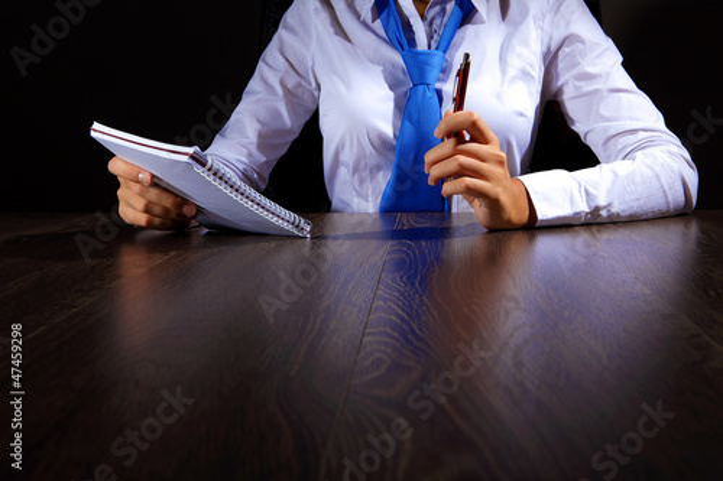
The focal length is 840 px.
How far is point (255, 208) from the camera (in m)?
0.809
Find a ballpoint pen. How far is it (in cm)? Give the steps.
Pixel: (460, 87)
Edge pixels: (451, 137), (466, 52)
Span in pixels = sqrt((466 - 451)^2 + (137 - 52)^2) = 86 px
Actual span: about 8.8 cm
Depth = focal length * actual span / span in pixels = 840 * 8.8 / 86 = 86.0 cm
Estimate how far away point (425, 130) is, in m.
1.115
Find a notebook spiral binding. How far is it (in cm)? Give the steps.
Pixel: (252, 198)
Edge pixels: (194, 165), (310, 234)
Span in pixels = sqrt((310 - 194)^2 + (234 - 165)^2) = 135 px
Actual span: about 12.8 cm
Depth = focal length * actual span / span in pixels = 840 * 12.8 / 135 = 79.6 cm
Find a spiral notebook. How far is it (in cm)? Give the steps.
Pixel: (204, 185)
Edge pixels: (91, 127), (308, 234)
Span in pixels = sqrt((308 - 91)^2 + (234 - 127)^2) = 242 px
Actual span: about 23.0 cm
Depth = focal length * actual span / span in pixels = 840 * 23.0 / 242 = 79.8 cm
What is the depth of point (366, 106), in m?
1.185
